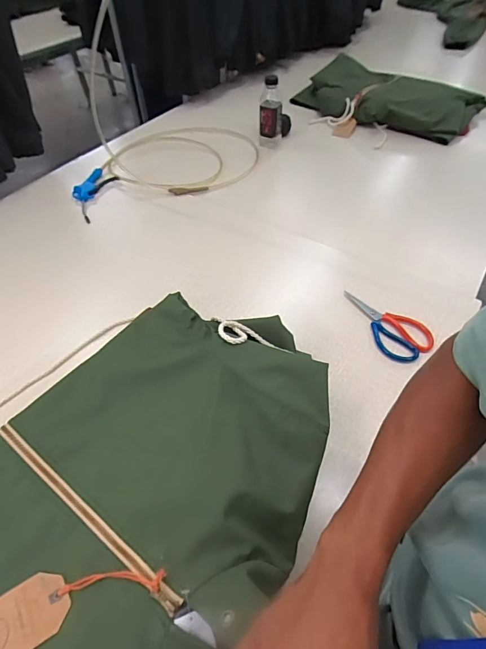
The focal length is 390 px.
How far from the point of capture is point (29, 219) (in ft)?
3.437

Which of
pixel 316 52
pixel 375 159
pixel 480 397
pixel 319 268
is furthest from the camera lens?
pixel 316 52

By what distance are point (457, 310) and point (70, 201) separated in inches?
39.59

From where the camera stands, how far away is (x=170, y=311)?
607 mm

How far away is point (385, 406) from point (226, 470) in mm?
309

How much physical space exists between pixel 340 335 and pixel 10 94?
1.018 metres

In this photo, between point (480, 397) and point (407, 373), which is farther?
point (407, 373)

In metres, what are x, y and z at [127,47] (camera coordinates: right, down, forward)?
(-0.433, -1.040, 1.459)

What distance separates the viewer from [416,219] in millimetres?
1653

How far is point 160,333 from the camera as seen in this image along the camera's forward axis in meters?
0.582

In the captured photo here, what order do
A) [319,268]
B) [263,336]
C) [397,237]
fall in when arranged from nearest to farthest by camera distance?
[263,336], [319,268], [397,237]

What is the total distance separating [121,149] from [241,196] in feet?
1.340

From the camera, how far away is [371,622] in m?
0.275

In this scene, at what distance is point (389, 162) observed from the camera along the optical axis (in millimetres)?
1300

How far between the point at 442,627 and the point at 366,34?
2873 millimetres

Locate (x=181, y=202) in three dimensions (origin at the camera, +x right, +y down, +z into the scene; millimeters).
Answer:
(-164, -328, 1044)

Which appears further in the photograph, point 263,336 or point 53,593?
point 263,336

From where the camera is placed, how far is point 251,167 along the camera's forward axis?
1.192 meters

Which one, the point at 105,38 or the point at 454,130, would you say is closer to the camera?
the point at 454,130

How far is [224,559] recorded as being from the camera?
1.340ft

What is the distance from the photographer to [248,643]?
0.307 meters

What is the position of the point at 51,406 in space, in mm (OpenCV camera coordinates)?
(-250, 107, 506)

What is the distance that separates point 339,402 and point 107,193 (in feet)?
2.770
